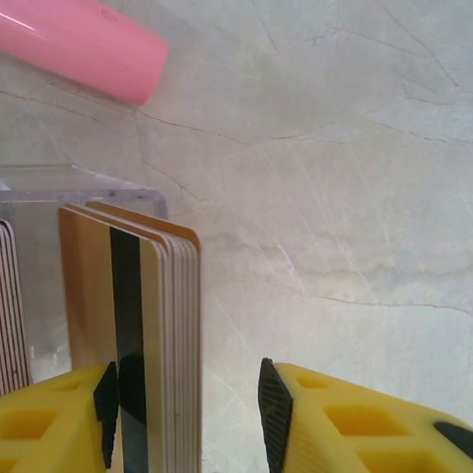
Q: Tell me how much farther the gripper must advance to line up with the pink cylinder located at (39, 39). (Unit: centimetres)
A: 5.3
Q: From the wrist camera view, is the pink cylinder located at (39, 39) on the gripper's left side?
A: Yes
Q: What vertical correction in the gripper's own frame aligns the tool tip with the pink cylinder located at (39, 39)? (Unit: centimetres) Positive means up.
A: 7.5
